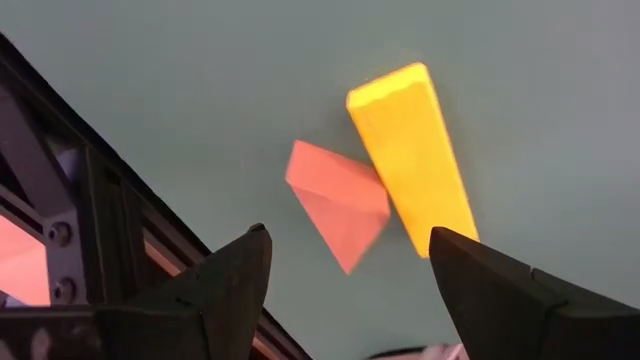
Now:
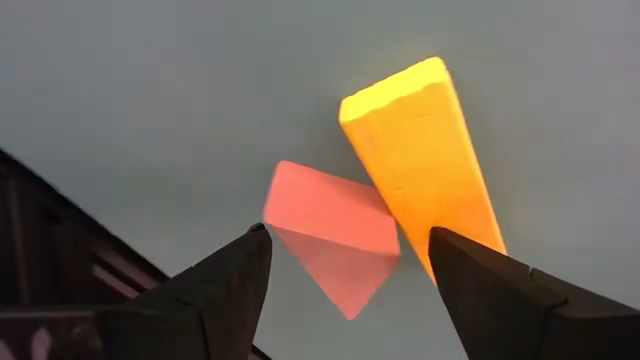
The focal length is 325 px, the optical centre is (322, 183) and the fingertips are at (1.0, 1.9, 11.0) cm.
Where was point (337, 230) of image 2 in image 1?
[341, 192]
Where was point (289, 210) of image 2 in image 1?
[305, 173]
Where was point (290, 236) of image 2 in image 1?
[305, 195]
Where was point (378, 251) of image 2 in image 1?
[372, 211]
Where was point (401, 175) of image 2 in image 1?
[394, 156]
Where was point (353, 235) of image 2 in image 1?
[353, 197]
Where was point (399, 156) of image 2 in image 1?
[393, 139]
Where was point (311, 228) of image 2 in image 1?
[322, 190]
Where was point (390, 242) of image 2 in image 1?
[383, 206]
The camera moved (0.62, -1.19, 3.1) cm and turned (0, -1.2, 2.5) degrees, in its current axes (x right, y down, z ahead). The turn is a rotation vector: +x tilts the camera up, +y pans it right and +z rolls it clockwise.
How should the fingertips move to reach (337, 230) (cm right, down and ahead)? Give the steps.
In image 1: (341, 192)
Lens distortion: small
Without the rotation = (341, 192) rotated by (0, 1.2, -2.5) degrees = (348, 191)
Shift in y = 191 - 230 = -39 px
Pixels from centre = 191 - 183 = 8 px
Depth = (focal length · move down - pixels from centre · move ahead) / shift = (325 · (-1.19) - 8 · 3.1) / (-39) = (-386.75 - 24.8) / (-39) = -411.55 / (-39) = 10.6 cm
Right of the camera = (x - centre x) · depth / focal length = (337 - 322) · 10.6 / 325 = 0.5 cm
Down from the camera = (y - centre y) · depth / focal length = (230 - 183) · 10.6 / 325 = 1.5 cm
Offset = (right, down, depth) - fingertips = (0.5, 1.5, 10.6) - (1.0, 1.9, 11.0) = (-0.5, -0.4, -0.4) cm
Between the fingers? yes
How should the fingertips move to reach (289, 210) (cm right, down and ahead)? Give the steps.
In image 1: (305, 173)
Lens distortion: small
Without the rotation = (305, 173) rotated by (0, 1.2, -2.5) degrees = (311, 174)
Shift in y = 174 - 210 = -36 px
Pixels from centre = 174 - 183 = -9 px
Depth = (focal length · move down - pixels from centre · move ahead) / shift = (325 · (-1.19) - (-9) · 3.1) / (-36) = (-386.75 - (-27.9)) / (-36) = -358.85 / (-36) = 10.0 cm
Right of the camera = (x - centre x) · depth / focal length = (289 - 322) · 10.0 / 325 = -1.0 cm
Down from the camera = (y - centre y) · depth / focal length = (210 - 183) · 10.0 / 325 = 0.8 cm
Offset = (right, down, depth) - fingertips = (-1.0, 0.8, 10.0) - (1.0, 1.9, 11.0) = (-2.0, -1.1, -1.0) cm
Between the fingers? maybe
